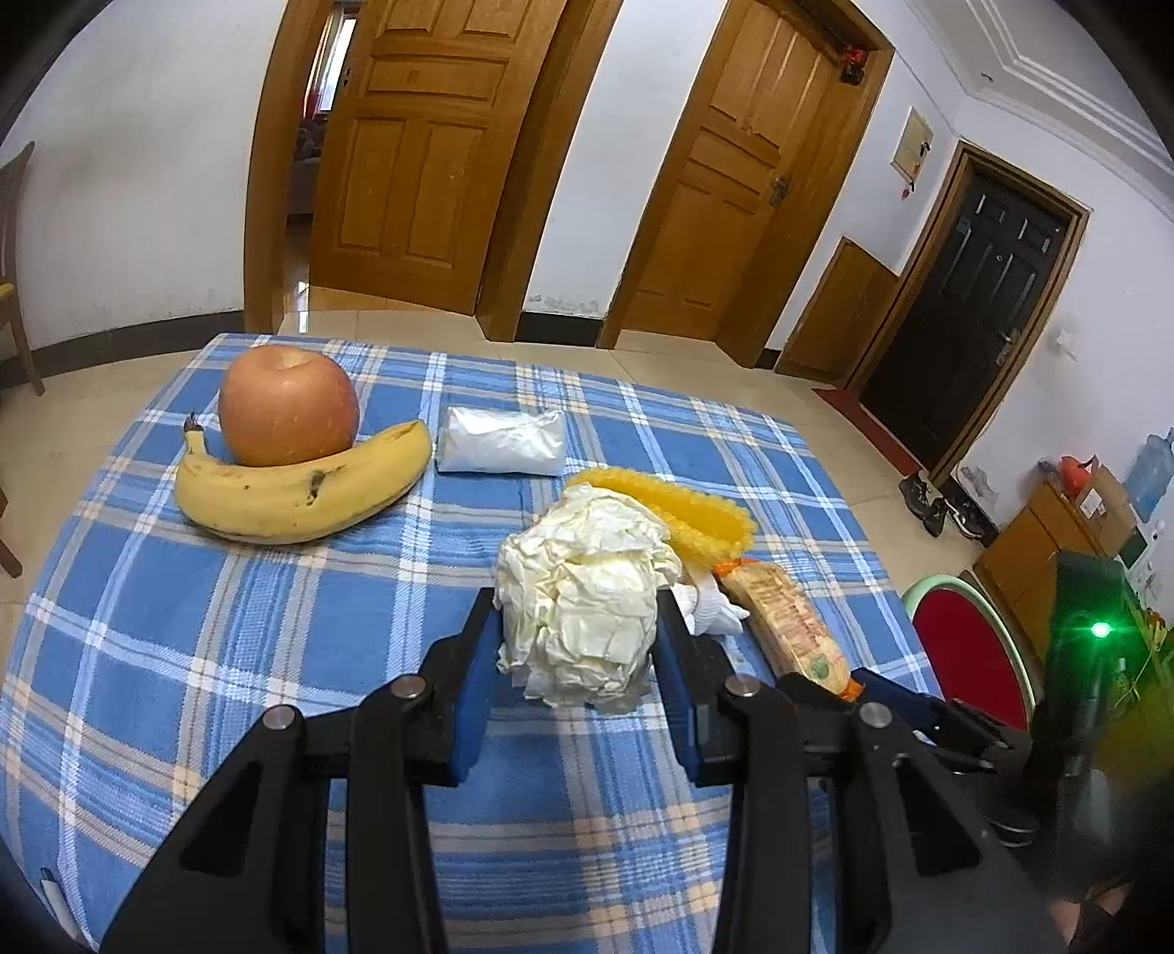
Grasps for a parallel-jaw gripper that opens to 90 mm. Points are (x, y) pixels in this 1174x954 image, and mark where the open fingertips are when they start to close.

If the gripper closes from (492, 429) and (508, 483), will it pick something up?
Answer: Yes

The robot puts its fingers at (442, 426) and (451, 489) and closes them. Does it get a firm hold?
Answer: Yes

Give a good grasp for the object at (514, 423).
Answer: [[426, 452], [572, 460]]

